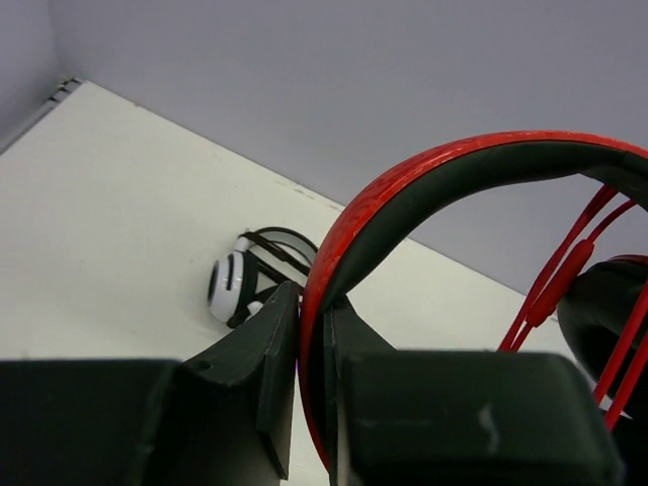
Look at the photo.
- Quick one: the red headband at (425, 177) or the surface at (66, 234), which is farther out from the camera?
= surface at (66, 234)
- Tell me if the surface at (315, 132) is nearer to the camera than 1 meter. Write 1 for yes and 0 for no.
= 1
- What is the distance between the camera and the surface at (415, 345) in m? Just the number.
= 0.689
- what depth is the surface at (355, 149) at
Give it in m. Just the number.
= 0.669
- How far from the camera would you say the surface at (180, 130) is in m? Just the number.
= 0.709
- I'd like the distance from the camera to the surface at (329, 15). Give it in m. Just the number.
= 0.512
